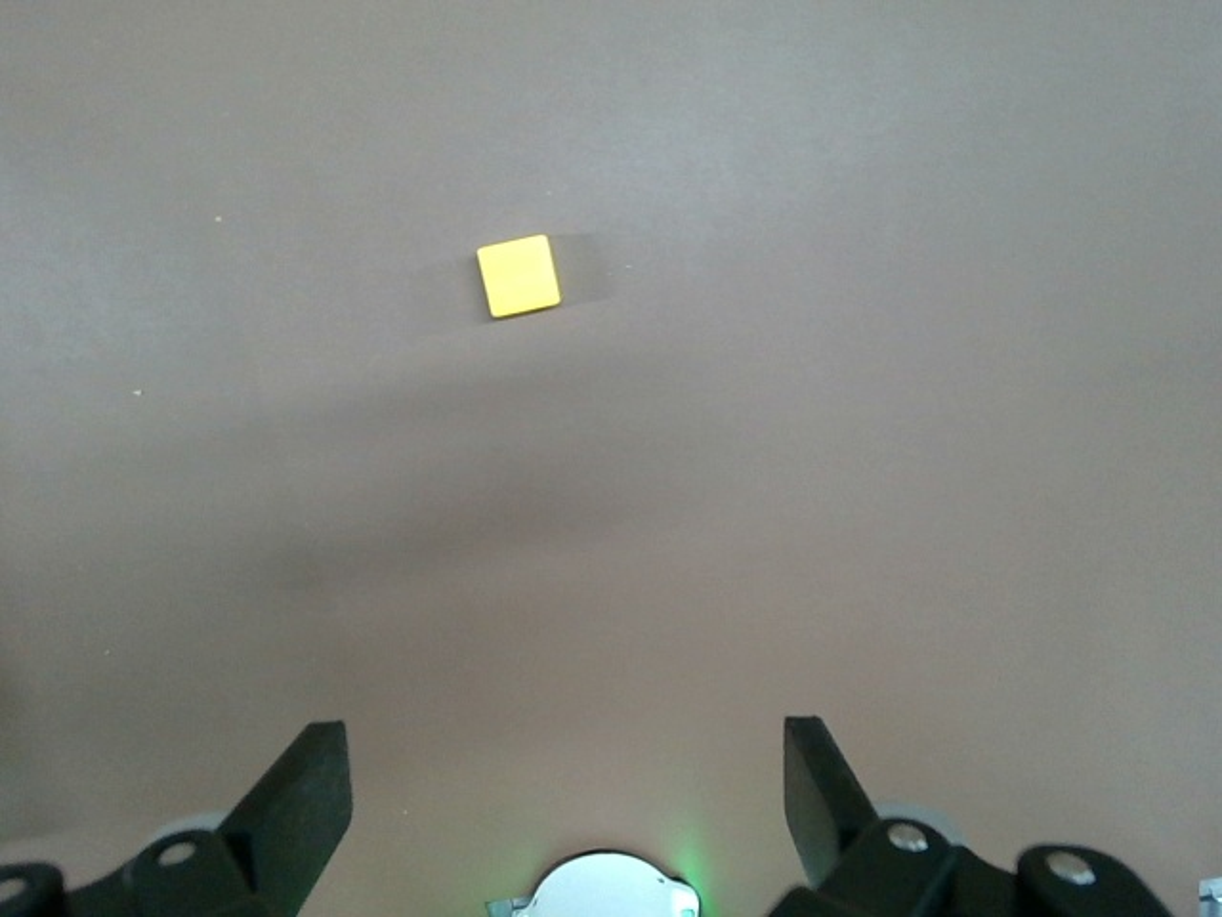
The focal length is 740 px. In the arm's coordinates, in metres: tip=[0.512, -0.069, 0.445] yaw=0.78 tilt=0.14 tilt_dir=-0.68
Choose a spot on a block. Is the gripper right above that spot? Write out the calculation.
Block: at (520, 268)
Going straight down, the gripper lands at: (587, 393)
Offset right in the picture ~ -0.046 m
Offset up in the picture ~ 0.099 m
Picture right, in the arm's axes = (cos(yaw), sin(yaw)) = (cos(0.78), sin(0.78)) = (0.711, 0.703)
Picture up, in the arm's axes = (-sin(yaw), cos(yaw)) = (-0.703, 0.711)
Move = offset right * picture right + offset up * picture up = -0.046 * (0.711, 0.703) + 0.099 * (-0.703, 0.711) = (-0.102, 0.038) m
Target = tip + move = (0.512, -0.069) + (-0.102, 0.038) = (0.410, -0.031) m
Length of the move = sqrt((-0.102)**2 + 0.038**2) = 0.109 m
Lined up (within 0.02 m)? 0.109 >= 0.02, so no
